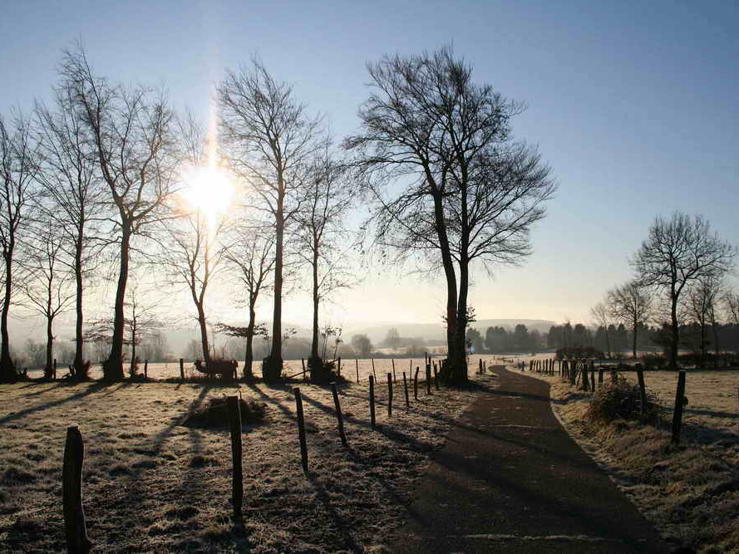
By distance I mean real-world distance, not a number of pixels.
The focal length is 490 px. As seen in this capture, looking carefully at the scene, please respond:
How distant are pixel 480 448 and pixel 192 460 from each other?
537 centimetres

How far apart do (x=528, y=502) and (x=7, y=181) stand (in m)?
32.0

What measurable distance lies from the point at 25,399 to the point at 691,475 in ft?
61.8

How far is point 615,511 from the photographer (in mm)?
5957

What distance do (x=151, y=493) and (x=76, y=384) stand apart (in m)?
20.7

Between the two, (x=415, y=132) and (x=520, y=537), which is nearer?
(x=520, y=537)

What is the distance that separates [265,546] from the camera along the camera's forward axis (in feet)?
16.7

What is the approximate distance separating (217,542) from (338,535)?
1267 mm

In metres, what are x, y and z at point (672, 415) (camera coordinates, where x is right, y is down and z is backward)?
(7.53, 3.45, -11.98)

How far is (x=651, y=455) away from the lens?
8217 mm

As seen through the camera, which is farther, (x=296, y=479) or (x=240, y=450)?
(x=296, y=479)

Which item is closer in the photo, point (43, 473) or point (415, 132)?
point (43, 473)

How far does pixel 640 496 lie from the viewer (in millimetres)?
6549

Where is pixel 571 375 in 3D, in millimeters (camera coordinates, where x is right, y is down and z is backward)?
(11160, 5413, -26734)

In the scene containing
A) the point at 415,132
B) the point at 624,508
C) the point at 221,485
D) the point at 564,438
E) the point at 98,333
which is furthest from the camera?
the point at 98,333

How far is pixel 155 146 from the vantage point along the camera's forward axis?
27.2 m

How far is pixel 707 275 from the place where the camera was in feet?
137

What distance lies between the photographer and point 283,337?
32855 millimetres

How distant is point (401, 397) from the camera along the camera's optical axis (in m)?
19.1

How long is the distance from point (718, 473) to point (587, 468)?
1.94m

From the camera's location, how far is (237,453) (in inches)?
239

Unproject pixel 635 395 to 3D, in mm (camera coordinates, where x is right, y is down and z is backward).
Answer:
(6582, 2939, -11928)

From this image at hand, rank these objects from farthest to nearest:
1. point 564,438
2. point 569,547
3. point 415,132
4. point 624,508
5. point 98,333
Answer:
point 98,333, point 415,132, point 564,438, point 624,508, point 569,547
